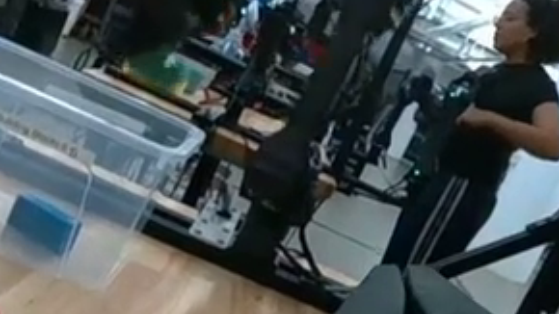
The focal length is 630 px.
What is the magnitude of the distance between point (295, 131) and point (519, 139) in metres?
1.519

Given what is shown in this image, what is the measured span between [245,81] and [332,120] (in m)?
1.186

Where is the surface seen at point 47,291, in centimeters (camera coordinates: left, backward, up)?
(19.2, -54.1, -11.3)

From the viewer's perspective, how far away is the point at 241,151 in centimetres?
188.5

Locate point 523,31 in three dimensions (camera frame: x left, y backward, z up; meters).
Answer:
(-0.872, -2.167, 0.448)

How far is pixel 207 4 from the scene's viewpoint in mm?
528

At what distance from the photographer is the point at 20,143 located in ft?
1.801

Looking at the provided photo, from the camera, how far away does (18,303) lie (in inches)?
19.96

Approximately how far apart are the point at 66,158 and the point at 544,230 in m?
0.567

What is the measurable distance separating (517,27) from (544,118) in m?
0.356

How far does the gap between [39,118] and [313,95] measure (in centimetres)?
32.1

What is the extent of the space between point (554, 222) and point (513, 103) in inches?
56.86

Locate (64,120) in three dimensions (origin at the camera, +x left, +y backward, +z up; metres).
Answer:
(0.176, -0.544, 0.030)

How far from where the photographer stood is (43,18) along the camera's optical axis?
180.97 inches

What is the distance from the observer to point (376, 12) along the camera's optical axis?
2.412 feet

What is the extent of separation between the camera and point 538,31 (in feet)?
7.038

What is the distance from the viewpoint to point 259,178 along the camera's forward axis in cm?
75.9

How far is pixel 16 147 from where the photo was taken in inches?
21.65
